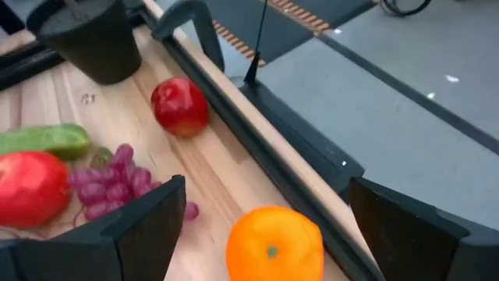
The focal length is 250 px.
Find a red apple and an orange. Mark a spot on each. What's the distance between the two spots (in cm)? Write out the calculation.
Red apple: at (179, 107), depth ~ 26.7 cm
Orange: at (274, 243), depth ~ 17.1 cm
Offset across the image ~ 14.0 cm
Depth offset = 26.7 - 17.1 = 9.6 cm
Straight-line distance = sqrt(offset across the image**2 + depth offset**2) = sqrt(14.0**2 + 9.6**2) = 17.0 cm
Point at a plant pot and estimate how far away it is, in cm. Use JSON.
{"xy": [86, 39], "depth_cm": 30.1}
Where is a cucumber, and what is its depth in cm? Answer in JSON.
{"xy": [43, 140], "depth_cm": 27.9}
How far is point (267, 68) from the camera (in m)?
1.568
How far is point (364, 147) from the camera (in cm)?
117.1
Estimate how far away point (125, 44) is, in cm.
34.4
